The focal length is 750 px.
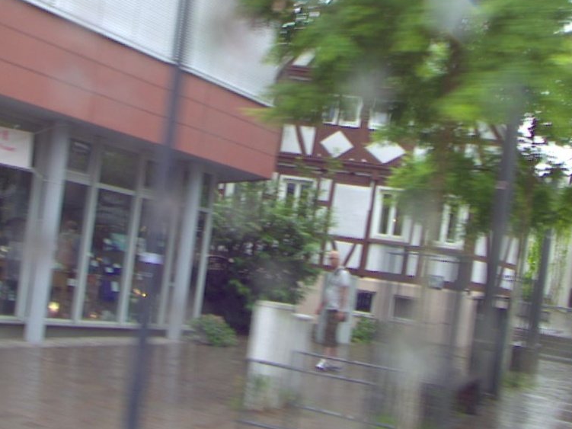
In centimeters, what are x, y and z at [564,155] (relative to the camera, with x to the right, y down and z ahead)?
(460, -92, 1326)

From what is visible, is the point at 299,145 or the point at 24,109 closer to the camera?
the point at 24,109

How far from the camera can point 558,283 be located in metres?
34.0

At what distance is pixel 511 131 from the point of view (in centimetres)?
527

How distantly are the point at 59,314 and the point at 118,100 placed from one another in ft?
11.1

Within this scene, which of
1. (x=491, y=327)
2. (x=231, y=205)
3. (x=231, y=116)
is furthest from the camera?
(x=231, y=205)

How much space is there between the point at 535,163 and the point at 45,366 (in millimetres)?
8816

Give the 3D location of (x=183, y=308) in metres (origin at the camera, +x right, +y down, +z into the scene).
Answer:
(-1.81, 1.59, 12.95)

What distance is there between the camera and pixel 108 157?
12979 millimetres

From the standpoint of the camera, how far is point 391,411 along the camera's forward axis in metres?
6.56

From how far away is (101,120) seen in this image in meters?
10.6

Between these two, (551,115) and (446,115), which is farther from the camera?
(446,115)

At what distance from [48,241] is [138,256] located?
8.56 feet

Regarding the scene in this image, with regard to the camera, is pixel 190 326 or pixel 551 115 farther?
pixel 190 326

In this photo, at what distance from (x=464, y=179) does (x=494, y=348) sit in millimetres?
4125

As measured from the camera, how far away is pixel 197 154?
1238cm

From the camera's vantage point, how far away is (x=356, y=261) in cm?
2068

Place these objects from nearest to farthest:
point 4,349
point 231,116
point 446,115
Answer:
point 446,115 → point 4,349 → point 231,116

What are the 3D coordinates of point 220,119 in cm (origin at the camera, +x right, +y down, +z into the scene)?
(-113, -154, 1278)

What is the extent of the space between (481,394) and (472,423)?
1.28ft

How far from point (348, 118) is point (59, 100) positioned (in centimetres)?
407

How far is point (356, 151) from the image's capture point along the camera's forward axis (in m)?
20.8

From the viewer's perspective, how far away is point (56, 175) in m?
10.6
